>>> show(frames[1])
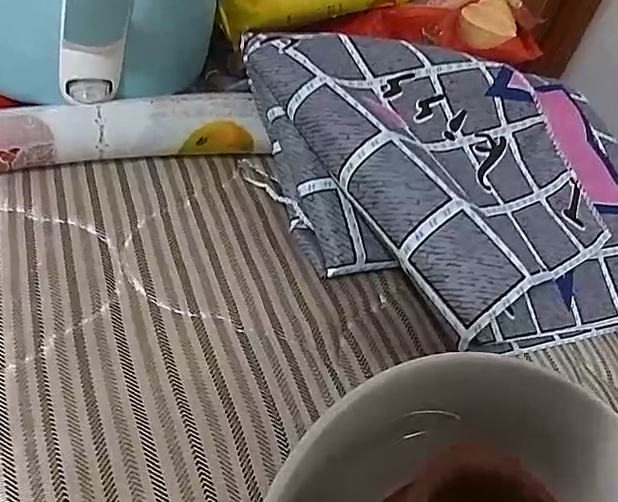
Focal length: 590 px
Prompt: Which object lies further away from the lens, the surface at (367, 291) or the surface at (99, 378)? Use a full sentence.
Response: Looking at the surface at (367, 291) and the surface at (99, 378), the one further back is the surface at (367, 291).

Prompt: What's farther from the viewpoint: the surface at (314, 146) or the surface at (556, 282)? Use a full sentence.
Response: When the surface at (314, 146) and the surface at (556, 282) are compared by camera distance, the farther is the surface at (556, 282).

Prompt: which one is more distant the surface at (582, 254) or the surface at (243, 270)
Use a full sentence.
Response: As for the surface at (582, 254) and the surface at (243, 270), the farther away is the surface at (582, 254).

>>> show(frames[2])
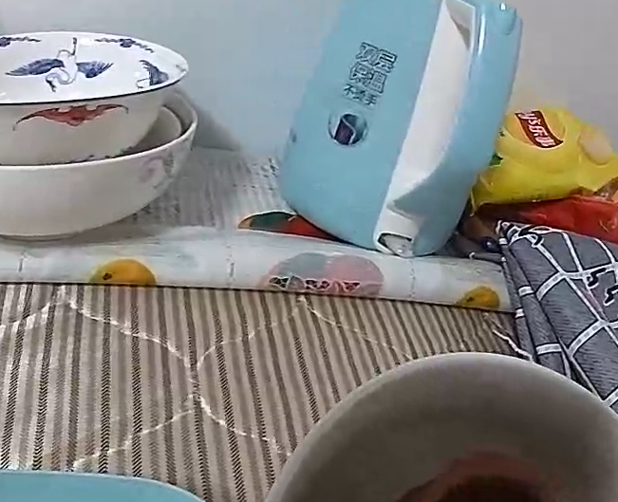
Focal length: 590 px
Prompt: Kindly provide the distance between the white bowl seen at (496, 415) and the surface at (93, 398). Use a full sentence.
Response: The distance of the white bowl seen at (496, 415) from the surface at (93, 398) is about 20.6 centimetres.

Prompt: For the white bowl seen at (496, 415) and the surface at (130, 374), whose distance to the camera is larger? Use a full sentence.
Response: Of the white bowl seen at (496, 415) and the surface at (130, 374), the one farther from the camera is the surface at (130, 374).

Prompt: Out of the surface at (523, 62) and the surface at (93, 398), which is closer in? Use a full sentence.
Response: Comparing how far the surface at (523, 62) and the surface at (93, 398) are from the camera, the nearer is the surface at (93, 398).

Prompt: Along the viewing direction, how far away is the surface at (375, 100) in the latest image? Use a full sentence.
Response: Looking through the camera, the surface at (375, 100) in the latest image is about 37.7 centimetres away.

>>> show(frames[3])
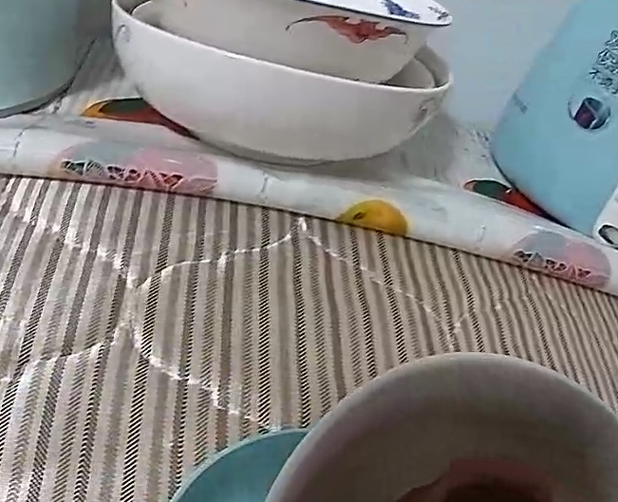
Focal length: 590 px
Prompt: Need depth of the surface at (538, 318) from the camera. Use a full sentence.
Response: The surface at (538, 318) is at a depth of 31.2 centimetres.

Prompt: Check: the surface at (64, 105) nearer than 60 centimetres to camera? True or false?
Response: True

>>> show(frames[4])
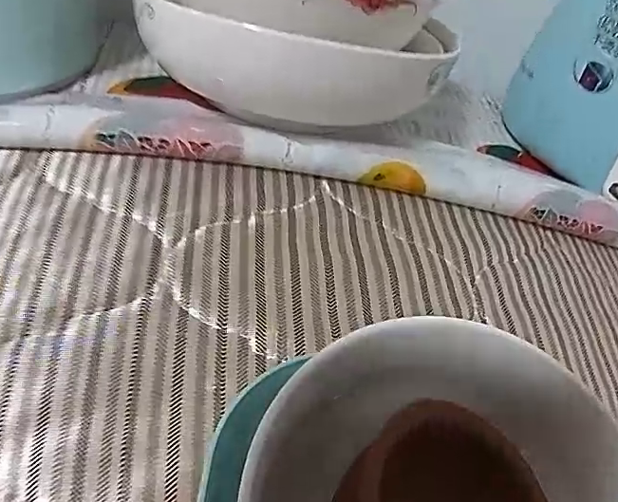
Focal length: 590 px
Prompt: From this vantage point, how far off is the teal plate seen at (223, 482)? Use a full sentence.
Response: In camera coordinates, the teal plate seen at (223, 482) has a depth of 14.4 centimetres.

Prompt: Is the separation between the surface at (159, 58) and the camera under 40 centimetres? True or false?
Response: True

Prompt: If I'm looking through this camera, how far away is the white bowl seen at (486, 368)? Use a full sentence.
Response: Looking through the camera, the white bowl seen at (486, 368) is about 15.5 centimetres away.

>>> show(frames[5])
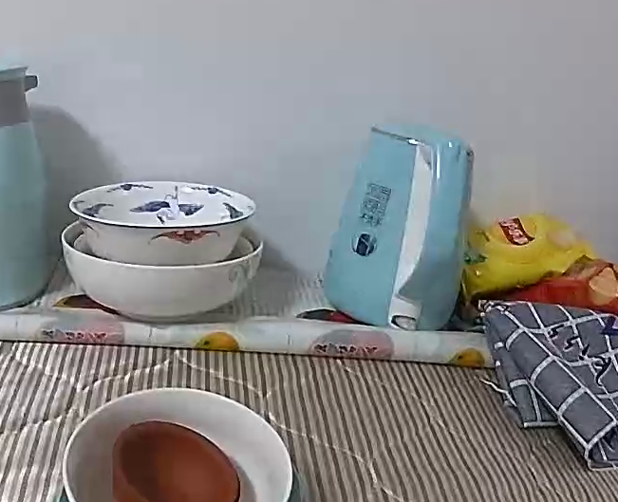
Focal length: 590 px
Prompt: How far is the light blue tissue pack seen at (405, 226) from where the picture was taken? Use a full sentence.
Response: The distance from the camera to the light blue tissue pack seen at (405, 226) is 55.4 centimetres.

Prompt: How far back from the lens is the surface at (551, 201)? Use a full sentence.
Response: The distance from the camera to the surface at (551, 201) comes out to 75.0 centimetres.

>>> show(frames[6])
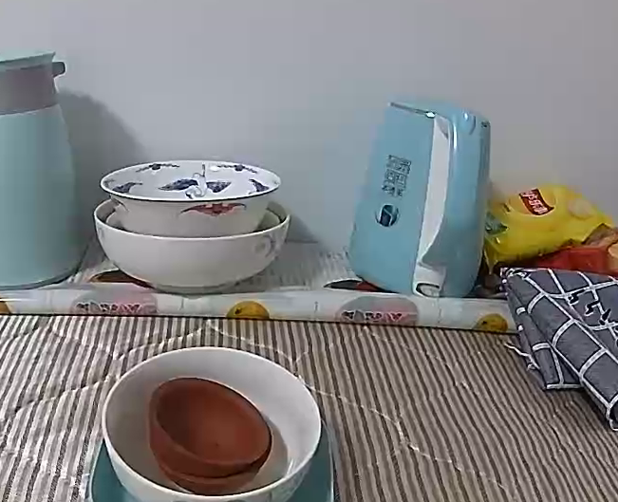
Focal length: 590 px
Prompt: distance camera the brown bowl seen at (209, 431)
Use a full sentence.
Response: From where the picture was taken, the brown bowl seen at (209, 431) is about 32.0 centimetres away.

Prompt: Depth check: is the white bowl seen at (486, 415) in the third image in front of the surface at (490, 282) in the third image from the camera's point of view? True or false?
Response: True

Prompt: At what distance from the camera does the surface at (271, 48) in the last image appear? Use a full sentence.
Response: From the lens, the surface at (271, 48) in the last image is about 63.8 centimetres away.

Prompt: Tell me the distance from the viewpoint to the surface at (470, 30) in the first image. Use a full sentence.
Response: Measured from the camera, the surface at (470, 30) in the first image is 35.3 centimetres away.

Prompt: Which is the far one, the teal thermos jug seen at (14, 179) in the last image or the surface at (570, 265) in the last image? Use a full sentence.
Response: Out of the teal thermos jug seen at (14, 179) in the last image and the surface at (570, 265) in the last image, the one further from the camera is the surface at (570, 265) in the last image.

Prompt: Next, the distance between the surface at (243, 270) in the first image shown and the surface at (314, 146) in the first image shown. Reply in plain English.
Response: Straight-line distance, the surface at (243, 270) in the first image shown to the surface at (314, 146) in the first image shown: 6.5 centimetres.

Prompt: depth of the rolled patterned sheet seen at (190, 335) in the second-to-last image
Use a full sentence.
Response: In camera coordinates, the rolled patterned sheet seen at (190, 335) in the second-to-last image has a depth of 50.0 centimetres.

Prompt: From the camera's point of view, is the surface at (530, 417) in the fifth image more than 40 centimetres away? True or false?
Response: True

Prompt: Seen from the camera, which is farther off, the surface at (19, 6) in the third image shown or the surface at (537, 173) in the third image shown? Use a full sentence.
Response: Of the surface at (19, 6) in the third image shown and the surface at (537, 173) in the third image shown, the one with the larger depth is the surface at (537, 173) in the third image shown.

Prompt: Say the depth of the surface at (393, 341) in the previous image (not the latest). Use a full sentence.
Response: The distance between the lens and the surface at (393, 341) in the previous image (not the latest) is 53.9 centimetres.

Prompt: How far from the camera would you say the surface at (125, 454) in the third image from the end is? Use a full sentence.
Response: From the lens, the surface at (125, 454) in the third image from the end is about 18.2 centimetres away.

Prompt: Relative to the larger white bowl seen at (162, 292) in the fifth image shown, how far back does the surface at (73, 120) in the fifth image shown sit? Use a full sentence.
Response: How much farther the surface at (73, 120) in the fifth image shown is than the larger white bowl seen at (162, 292) in the fifth image shown from the camera: 11.5 centimetres.

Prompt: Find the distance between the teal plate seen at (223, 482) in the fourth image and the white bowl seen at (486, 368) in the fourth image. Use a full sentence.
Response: Measured in 3D, the distance from the teal plate seen at (223, 482) in the fourth image to the white bowl seen at (486, 368) in the fourth image is 7.9 centimetres.

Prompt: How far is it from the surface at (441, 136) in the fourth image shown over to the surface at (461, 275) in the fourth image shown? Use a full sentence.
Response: The straight-line distance between the surface at (441, 136) in the fourth image shown and the surface at (461, 275) in the fourth image shown is 13.9 centimetres.

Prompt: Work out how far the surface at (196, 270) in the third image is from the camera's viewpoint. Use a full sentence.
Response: In camera coordinates, the surface at (196, 270) in the third image has a depth of 25.5 centimetres.

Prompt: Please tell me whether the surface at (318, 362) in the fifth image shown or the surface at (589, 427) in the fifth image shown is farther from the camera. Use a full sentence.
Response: Looking at the surface at (318, 362) in the fifth image shown and the surface at (589, 427) in the fifth image shown, the one further back is the surface at (318, 362) in the fifth image shown.

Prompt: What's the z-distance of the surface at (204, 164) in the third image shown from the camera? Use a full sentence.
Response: The depth of the surface at (204, 164) in the third image shown is 28.1 centimetres.

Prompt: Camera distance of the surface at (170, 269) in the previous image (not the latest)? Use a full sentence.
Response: From the lens, the surface at (170, 269) in the previous image (not the latest) is about 47.0 centimetres away.

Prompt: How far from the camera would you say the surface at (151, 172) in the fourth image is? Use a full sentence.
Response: In camera coordinates, the surface at (151, 172) in the fourth image has a depth of 29.0 centimetres.

